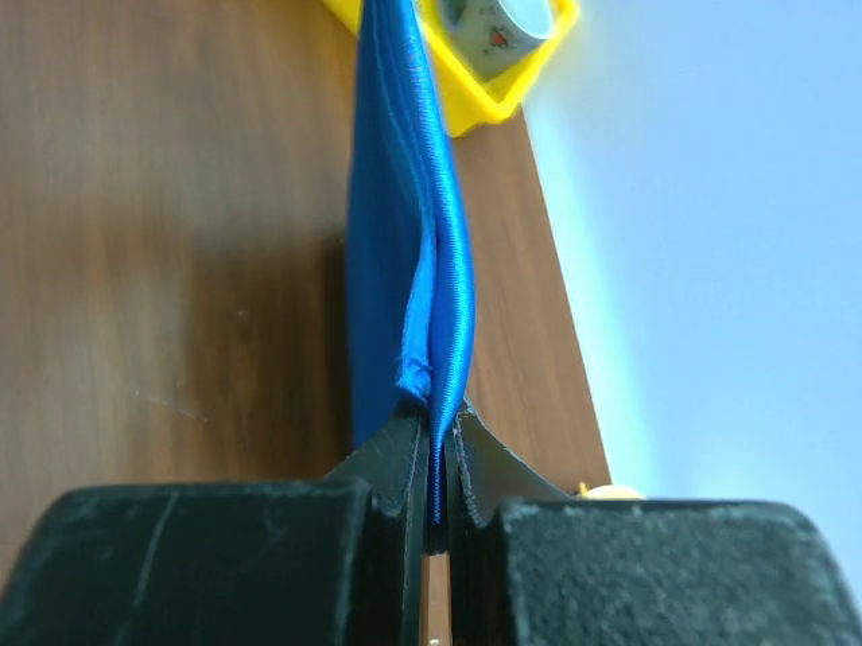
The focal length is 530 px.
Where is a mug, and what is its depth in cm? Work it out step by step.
Location: (492, 32)
Opposite edges: (453, 40), (544, 40)
Span in the image = 544 - 453 = 91 px
Actual span ~ 8.1 cm
Distance from the camera = focal length * actual span / span in the image = 530 * 8.1 / 91 = 47.2 cm
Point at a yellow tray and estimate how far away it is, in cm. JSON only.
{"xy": [474, 101], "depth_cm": 43.0}
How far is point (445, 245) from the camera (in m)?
0.115
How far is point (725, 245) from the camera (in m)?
0.441
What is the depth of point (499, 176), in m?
0.506
